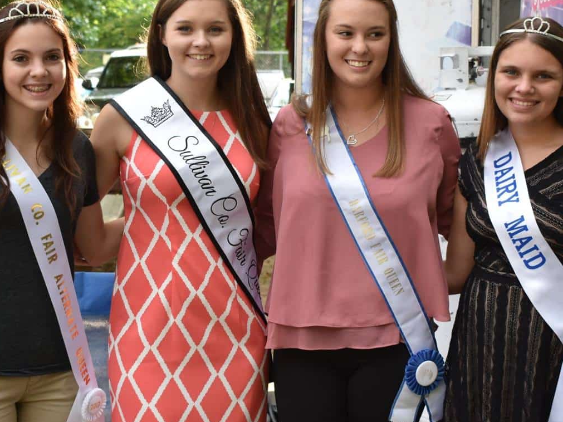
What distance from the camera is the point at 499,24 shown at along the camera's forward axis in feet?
22.6

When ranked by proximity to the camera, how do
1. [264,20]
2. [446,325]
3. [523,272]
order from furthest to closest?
[264,20] > [446,325] > [523,272]

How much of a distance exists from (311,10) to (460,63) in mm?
2965

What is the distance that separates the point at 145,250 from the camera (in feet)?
9.41

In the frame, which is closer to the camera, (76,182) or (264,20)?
(76,182)

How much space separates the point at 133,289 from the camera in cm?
287

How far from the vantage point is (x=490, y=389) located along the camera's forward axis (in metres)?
2.74

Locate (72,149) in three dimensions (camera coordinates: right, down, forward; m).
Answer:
(-0.52, -0.15, 2.84)

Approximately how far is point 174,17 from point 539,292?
1128 mm

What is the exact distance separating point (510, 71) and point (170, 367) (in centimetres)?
109

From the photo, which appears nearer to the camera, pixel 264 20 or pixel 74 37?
pixel 74 37

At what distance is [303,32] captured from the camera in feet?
24.0

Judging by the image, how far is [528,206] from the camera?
2684 millimetres

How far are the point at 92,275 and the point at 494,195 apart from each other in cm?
166

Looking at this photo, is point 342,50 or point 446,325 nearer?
point 342,50

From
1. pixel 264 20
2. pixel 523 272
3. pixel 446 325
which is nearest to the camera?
pixel 523 272

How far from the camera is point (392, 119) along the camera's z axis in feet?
9.32

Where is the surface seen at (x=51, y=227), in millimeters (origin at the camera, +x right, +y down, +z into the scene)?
(-552, 39, 2730)

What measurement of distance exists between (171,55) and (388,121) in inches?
23.1

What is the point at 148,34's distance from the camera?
3.06 meters

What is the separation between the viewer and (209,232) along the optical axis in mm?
2861

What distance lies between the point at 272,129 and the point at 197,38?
1.03 feet

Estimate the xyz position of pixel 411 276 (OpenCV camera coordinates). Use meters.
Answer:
(0.31, 0.16, 2.80)
